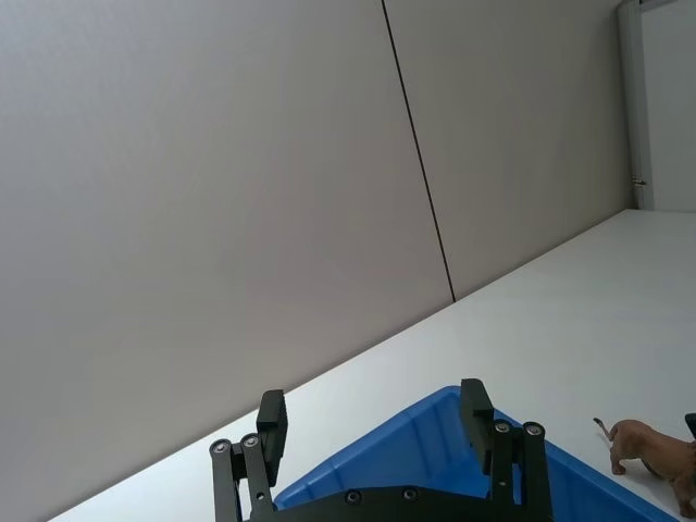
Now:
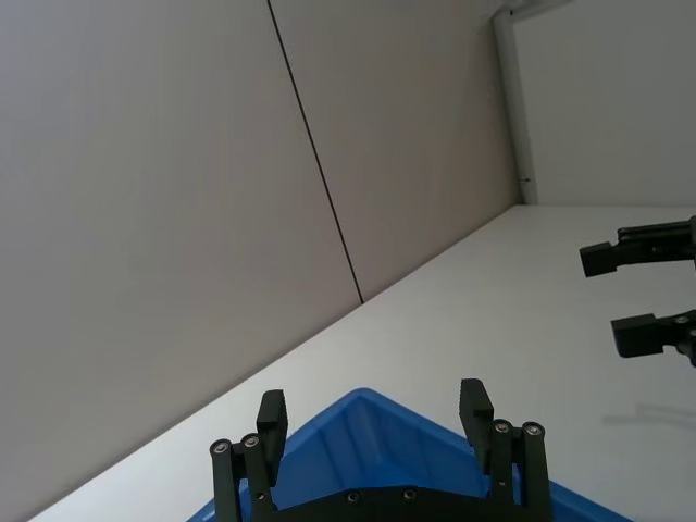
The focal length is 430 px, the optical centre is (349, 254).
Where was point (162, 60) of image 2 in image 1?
[285, 66]
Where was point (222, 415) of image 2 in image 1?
[318, 394]
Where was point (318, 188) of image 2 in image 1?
[418, 186]
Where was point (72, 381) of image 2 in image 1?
[196, 348]
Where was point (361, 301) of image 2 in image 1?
[454, 299]
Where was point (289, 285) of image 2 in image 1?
[385, 278]
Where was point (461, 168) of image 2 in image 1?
[568, 168]
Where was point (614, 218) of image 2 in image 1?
out of view
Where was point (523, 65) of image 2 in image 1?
[651, 57]
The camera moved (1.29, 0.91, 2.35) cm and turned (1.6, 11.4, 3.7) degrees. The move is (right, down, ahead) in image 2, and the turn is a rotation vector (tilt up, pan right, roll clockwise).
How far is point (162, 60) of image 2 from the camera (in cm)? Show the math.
Match in image 1: (285, 66)
Lens distortion: small
Corrected for the turn = (285, 66) rotated by (-1.6, -11.4, -3.7) degrees = (183, 78)
Shift in x = 183 - 162 = 21 px
Pixels from centre = 183 - 349 = -166 px
Depth = (focal length * move right - pixels from centre * move ahead) / shift = (430 * 1.29 - (-166) * 2.35) / 21 = (554.7 - (-390.1)) / 21 = 944.8 / 21 = 45.0 cm
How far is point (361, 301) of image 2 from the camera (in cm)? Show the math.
Match in image 1: (454, 299)
Lens distortion: small
Corrected for the turn = (454, 299) rotated by (-1.6, -11.4, -3.7) degrees = (370, 306)
Shift in x = 370 - 361 = 9 px, too small to triangulate
Depth ≈ 64.3 cm
